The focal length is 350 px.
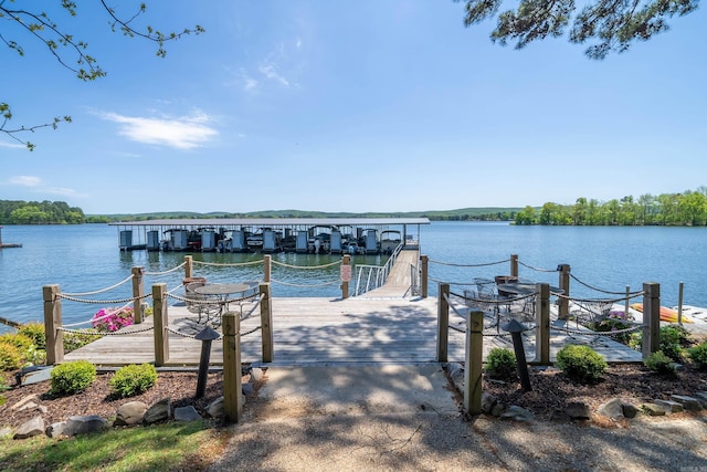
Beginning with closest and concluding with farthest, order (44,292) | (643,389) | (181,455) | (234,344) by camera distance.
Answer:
(181,455)
(234,344)
(643,389)
(44,292)

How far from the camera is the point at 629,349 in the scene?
507 cm

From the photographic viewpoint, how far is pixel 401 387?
153 inches

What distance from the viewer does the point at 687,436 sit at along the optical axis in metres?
2.91

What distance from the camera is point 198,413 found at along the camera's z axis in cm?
333

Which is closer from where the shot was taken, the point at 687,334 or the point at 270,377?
the point at 270,377

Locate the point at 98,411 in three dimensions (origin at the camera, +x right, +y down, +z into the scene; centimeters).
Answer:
(-257, 177, 349)

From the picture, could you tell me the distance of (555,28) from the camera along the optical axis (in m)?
6.63

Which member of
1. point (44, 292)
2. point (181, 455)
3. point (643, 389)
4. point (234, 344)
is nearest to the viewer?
point (181, 455)

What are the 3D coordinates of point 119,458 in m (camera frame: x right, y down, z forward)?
(-1.74, 1.65, 2.57)

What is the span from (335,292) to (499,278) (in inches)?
505

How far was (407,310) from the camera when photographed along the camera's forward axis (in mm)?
7344

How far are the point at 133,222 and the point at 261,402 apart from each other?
4304 cm

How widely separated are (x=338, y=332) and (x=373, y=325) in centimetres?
71

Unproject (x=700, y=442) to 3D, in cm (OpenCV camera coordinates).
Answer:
(282, 168, 281)

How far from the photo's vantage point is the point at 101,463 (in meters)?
2.52

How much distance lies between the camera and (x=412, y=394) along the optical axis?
374 centimetres

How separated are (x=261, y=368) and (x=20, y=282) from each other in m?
27.3

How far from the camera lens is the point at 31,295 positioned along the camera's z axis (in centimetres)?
1872

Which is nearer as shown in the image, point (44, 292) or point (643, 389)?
point (643, 389)

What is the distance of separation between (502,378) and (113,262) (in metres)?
36.9

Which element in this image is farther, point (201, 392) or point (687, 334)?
point (687, 334)

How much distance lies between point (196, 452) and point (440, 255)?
36.5 metres
